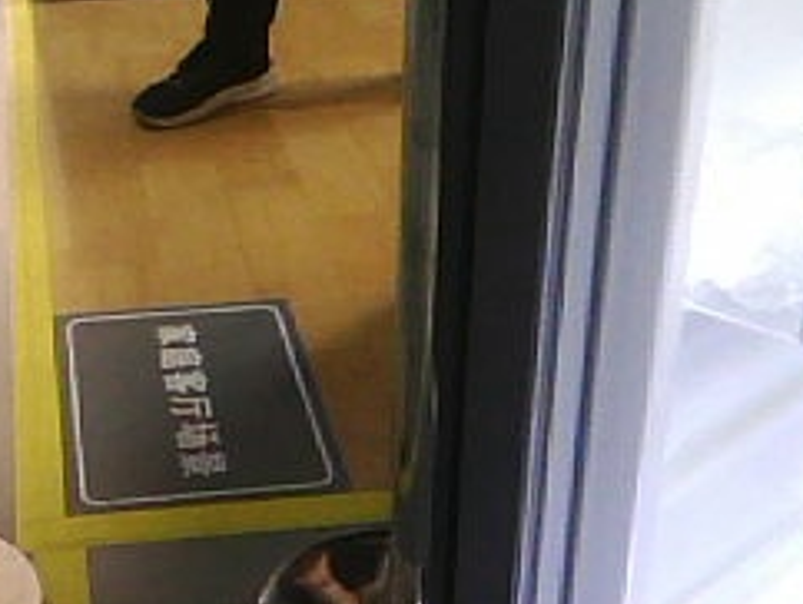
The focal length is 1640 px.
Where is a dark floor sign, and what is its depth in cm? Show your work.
Pixel: (190, 399)
Opposite edges: (71, 413), (316, 394)
Span in pixels = √((316 − 71)² + (413 − 394)²) = 246 px
Physical span ≈ 28.7 cm
Distance from the camera = focal length × physical span ÷ span in pixels = 1640 × 28.7 ÷ 246 = 191.3 cm
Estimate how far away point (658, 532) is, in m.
0.765
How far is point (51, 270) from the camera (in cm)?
223.5
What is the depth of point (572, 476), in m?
0.701
